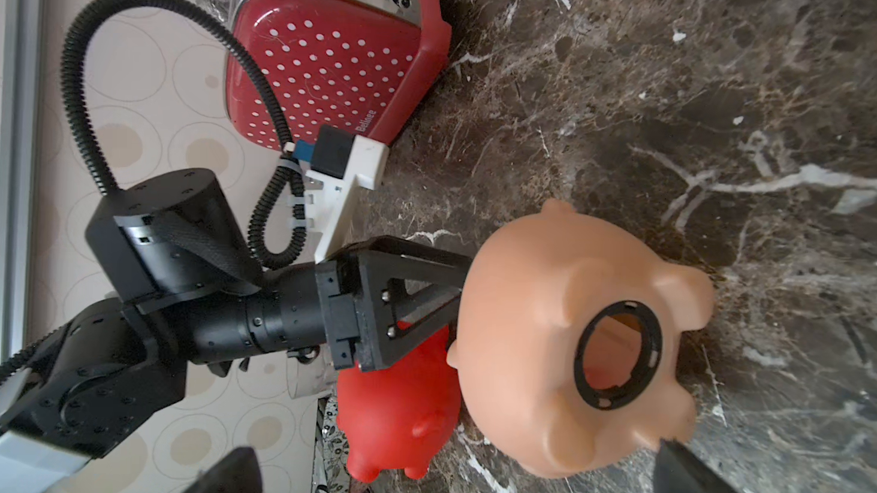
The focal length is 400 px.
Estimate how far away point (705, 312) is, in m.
0.16
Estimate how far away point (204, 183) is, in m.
0.24
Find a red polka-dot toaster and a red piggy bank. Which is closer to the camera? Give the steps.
Red polka-dot toaster: at (335, 18), depth ≈ 34.7 cm
Red piggy bank: at (400, 405), depth ≈ 31.0 cm
Depths: 31.0 < 34.7
Closer: red piggy bank
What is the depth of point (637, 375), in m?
0.16
